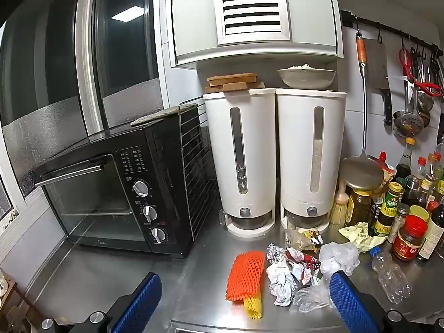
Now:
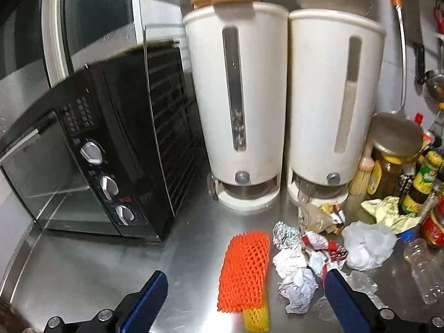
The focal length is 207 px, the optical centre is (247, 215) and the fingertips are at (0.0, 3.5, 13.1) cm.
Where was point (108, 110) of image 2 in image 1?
[155, 160]
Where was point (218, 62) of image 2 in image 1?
[227, 131]
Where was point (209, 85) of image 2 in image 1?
[222, 147]
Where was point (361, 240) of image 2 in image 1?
[329, 253]
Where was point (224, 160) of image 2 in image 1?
[232, 199]
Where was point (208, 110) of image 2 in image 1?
[221, 164]
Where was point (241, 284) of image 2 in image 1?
[243, 281]
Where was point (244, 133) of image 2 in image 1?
[246, 180]
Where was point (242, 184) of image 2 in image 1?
[245, 217]
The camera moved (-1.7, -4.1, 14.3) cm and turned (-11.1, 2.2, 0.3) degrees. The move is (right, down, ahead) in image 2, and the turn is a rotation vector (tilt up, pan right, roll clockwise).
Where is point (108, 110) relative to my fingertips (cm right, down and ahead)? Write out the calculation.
Same point in image 1: (155, 160)
Lens distortion: too large to triangulate
Depth ≈ 19.7 cm
Right of the camera ≈ -18.1 cm
Down from the camera ≈ -13.6 cm
Offset = (right, down, depth) - fingertips = (-18.1, -13.6, 19.7) - (0.0, 3.5, 13.1) = (-18.1, -17.1, 6.6) cm
Between the fingers? no
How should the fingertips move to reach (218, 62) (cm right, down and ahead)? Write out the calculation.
Same point in image 1: (227, 131)
Lens distortion: too large to triangulate
Depth ≈ 22.4 cm
Right of the camera ≈ -4.0 cm
Down from the camera ≈ -21.1 cm
Offset = (right, down, depth) - fingertips = (-4.0, -21.1, 22.4) - (0.0, 3.5, 13.1) = (-4.0, -24.6, 9.3) cm
Between the fingers? no
